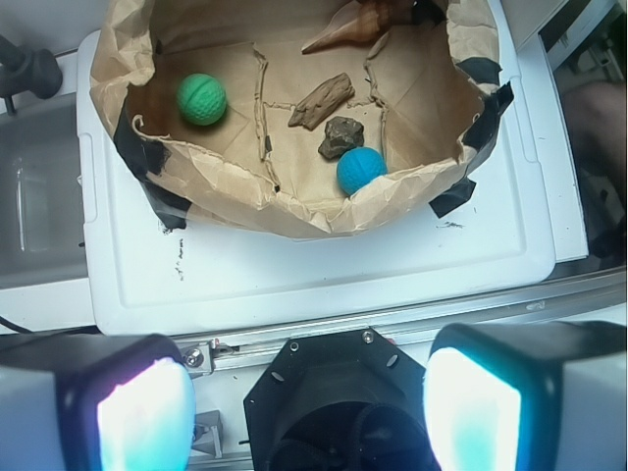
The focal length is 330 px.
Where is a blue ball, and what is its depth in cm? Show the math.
Position in the image: (359, 170)
Edge pixels: (338, 181), (380, 154)
Apparent size = sqrt((380 - 338)^2 + (181 - 154)^2) = 50 px
Real size ≈ 3.9 cm
Distance from the camera = focal length * real size / apparent size = 330 * 3.9 / 50 = 25.7 cm
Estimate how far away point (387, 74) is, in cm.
28.8
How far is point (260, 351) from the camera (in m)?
0.276
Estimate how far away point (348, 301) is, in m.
0.277
